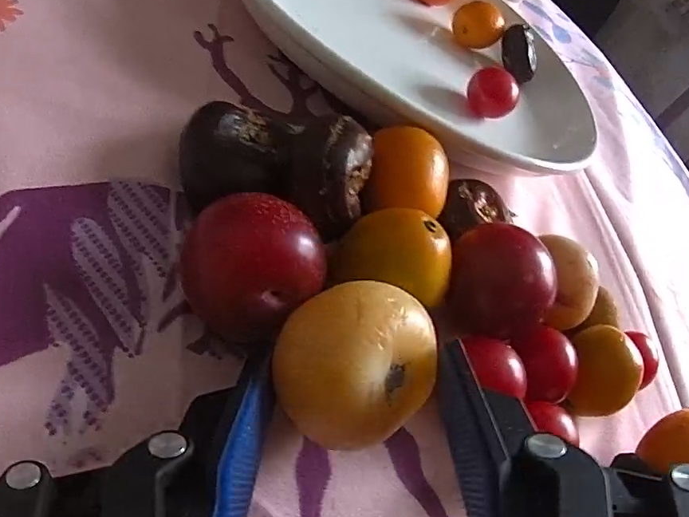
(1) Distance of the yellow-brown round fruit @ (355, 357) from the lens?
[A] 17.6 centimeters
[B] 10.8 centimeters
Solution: B
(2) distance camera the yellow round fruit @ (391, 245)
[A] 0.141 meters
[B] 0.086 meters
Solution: A
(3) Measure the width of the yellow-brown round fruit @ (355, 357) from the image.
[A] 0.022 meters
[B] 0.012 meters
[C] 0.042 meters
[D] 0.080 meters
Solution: C
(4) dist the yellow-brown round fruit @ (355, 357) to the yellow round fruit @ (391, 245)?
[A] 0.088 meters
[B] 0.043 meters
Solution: B
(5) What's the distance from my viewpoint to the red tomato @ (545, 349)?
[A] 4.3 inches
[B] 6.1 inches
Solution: B
